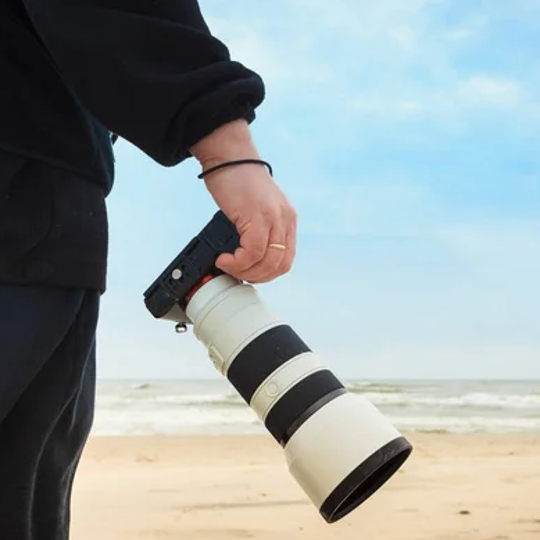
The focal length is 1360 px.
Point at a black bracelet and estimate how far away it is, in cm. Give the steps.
Location: (235, 163)
Opposite edges: (199, 174), (270, 164)
Apparent size = √((270 - 199)² + (174 - 164)²) = 72 px
True size ≈ 6.3 cm
Distance from the camera = focal length · true size / apparent size = 1360 · 6.3 / 72 = 119.0 cm
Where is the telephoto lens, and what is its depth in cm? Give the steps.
Location: (281, 378)
Opposite edges: (178, 256), (375, 492)
Apparent size = √((375 - 178)² + (492 - 256)²) = 307 px
True size ≈ 28.8 cm
Distance from the camera = focal length · true size / apparent size = 1360 · 28.8 / 307 = 127.6 cm
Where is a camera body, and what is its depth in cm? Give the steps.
Location: (190, 270)
Opposite edges: (153, 315), (229, 221)
Apparent size = √((229 - 153)² + (315 - 221)²) = 121 px
True size ≈ 11.4 cm
Distance from the camera = focal length · true size / apparent size = 1360 · 11.4 / 121 = 128.1 cm
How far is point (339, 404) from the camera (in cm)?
128.1
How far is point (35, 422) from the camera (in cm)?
118.5
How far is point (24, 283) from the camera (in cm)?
115.3
